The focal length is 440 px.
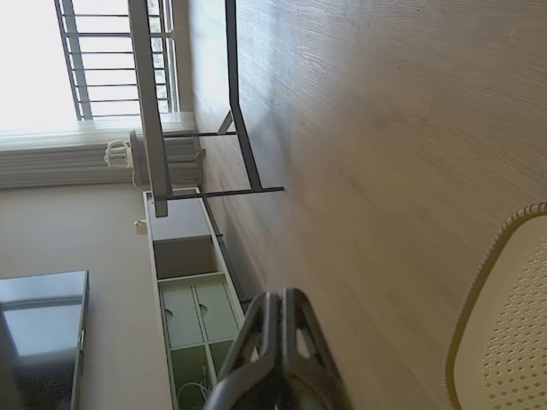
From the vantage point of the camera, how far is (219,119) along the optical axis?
2.614m

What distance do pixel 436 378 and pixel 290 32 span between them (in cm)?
105.3

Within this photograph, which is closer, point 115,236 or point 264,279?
point 264,279

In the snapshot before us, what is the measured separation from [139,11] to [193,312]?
1169 mm

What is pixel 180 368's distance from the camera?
1724 millimetres

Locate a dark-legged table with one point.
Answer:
(189,90)

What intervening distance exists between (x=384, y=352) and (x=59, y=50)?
3.357 metres

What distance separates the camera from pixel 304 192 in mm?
1397

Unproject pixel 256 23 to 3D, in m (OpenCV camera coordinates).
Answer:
(-0.063, -0.702, 1.736)

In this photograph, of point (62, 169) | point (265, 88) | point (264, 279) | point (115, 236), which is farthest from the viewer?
point (62, 169)

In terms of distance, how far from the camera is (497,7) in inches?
23.03

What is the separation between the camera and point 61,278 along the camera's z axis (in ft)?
7.998

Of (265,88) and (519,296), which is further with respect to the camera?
(265,88)

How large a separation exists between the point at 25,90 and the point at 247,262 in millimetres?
2360

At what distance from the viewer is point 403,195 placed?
848 mm

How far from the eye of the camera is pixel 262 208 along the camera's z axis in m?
1.926

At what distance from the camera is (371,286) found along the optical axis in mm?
1012

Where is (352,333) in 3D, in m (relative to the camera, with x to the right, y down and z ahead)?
(0.210, 0.339, 1.138)
